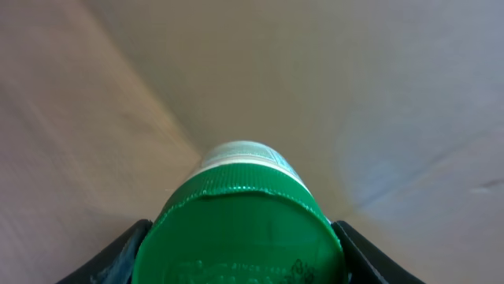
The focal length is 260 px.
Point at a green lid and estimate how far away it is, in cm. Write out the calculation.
Location: (240, 232)
Endpoints: (154, 223), (327, 223)
Apparent size = 327 - 154 = 173 px
Actual size ≈ 5.0 cm
Distance from the camera = focal length * actual size / apparent size = 260 * 5.0 / 173 = 7.5 cm
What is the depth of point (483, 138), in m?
0.23
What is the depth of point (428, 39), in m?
0.24
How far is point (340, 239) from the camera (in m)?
0.08
